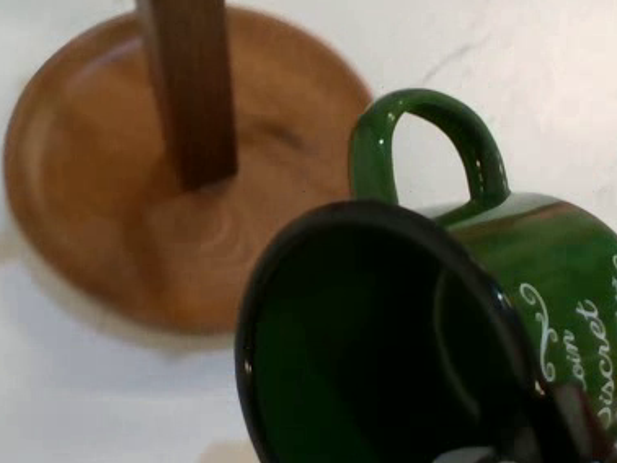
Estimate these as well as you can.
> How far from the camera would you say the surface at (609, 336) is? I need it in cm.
20.4 centimetres
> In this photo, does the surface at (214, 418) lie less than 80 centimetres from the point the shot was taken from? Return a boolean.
true
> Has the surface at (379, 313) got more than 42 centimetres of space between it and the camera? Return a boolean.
false
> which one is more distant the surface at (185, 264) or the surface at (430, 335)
the surface at (185, 264)
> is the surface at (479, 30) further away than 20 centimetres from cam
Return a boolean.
true
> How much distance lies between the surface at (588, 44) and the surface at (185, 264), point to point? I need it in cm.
21.0 centimetres
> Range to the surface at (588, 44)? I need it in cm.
44.6 centimetres
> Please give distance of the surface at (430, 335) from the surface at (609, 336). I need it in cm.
6.1 centimetres
